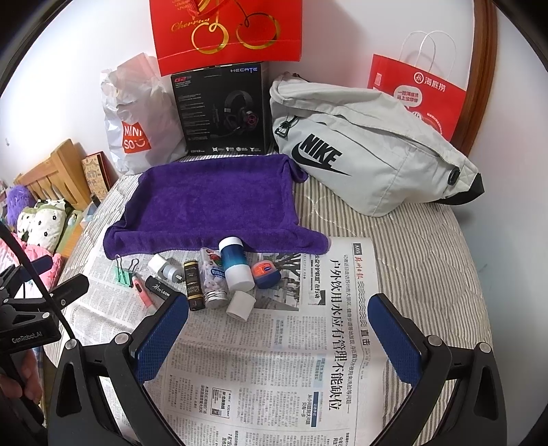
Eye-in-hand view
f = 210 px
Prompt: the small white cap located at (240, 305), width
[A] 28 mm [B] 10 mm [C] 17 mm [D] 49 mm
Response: [A]

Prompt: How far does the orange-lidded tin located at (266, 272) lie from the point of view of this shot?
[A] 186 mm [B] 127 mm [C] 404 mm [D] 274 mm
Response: [D]

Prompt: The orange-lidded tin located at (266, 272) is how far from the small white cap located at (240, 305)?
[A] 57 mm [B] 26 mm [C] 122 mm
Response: [A]

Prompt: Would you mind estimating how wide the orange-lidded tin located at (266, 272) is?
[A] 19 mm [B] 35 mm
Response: [B]

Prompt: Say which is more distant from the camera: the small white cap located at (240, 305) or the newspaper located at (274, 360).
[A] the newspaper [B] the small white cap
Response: [B]

